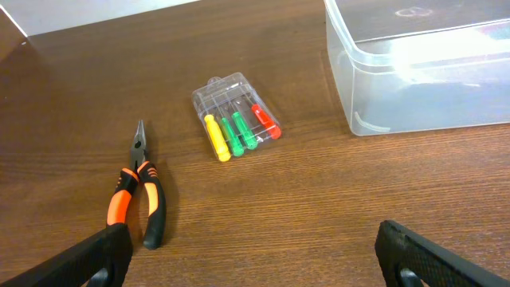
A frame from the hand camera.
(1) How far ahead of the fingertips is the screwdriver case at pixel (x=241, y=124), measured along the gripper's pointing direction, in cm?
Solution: Something like 19.2 cm.
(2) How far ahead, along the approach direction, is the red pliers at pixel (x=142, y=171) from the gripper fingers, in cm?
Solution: 14.8 cm.
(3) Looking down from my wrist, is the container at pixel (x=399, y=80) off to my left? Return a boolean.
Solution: False
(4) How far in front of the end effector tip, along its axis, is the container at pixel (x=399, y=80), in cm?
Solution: Something like 12.4 cm.
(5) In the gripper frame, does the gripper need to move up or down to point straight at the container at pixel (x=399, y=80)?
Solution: To aim directly at the container at pixel (x=399, y=80), the end effector must shift, in its own frame, up.
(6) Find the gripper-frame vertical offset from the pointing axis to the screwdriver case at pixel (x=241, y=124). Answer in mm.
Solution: Go 33 mm down.
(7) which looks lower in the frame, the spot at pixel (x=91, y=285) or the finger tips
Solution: The spot at pixel (x=91, y=285) is lower in the frame.
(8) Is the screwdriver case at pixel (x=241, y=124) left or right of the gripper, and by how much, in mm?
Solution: Looks like 15 mm to the left.
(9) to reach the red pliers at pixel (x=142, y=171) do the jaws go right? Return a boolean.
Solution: False
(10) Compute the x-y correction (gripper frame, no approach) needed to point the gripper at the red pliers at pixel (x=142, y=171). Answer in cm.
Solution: The gripper should go 11.4 cm to the left and 6.6 cm down.
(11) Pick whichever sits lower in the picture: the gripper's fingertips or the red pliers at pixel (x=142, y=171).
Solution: The gripper's fingertips are lower in the picture.
